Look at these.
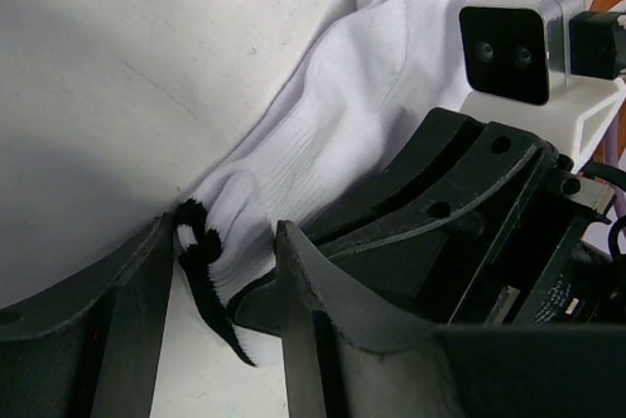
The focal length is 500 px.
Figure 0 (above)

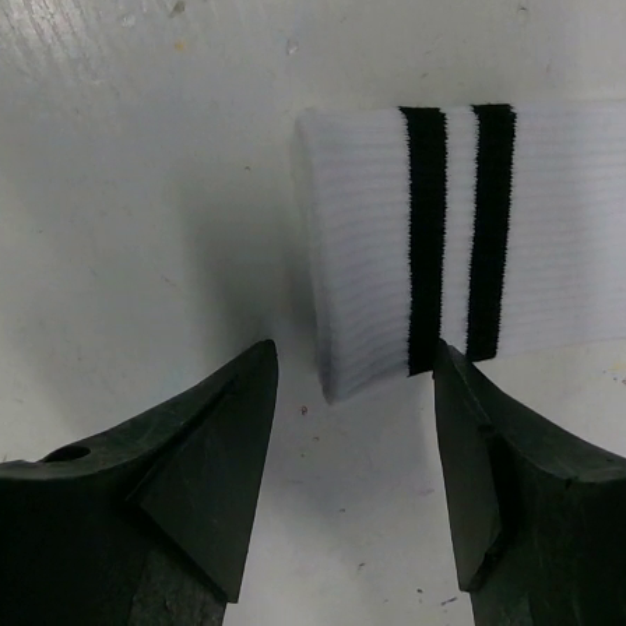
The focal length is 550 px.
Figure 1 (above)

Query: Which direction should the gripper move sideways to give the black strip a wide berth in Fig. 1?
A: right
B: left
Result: B
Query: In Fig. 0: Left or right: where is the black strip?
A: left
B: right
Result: A
